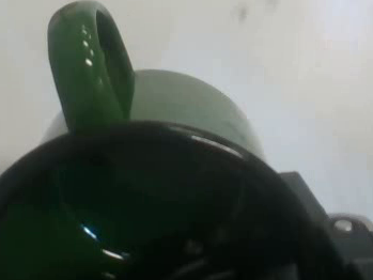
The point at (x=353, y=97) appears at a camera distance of 42 cm.
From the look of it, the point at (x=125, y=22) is 41 cm from the camera.
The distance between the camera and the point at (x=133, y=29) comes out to 41 cm.
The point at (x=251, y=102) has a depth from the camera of 42 cm.
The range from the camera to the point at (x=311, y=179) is 42 cm.
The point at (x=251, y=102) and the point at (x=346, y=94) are 6 cm apart.
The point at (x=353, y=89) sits 42 cm from the camera.
